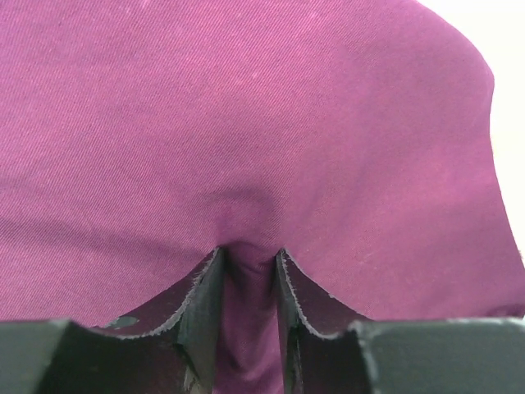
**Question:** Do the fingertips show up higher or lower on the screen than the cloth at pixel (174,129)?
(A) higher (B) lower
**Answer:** B

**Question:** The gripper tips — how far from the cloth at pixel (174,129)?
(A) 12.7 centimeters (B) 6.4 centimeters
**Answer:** B

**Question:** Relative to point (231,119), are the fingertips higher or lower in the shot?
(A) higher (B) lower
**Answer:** B

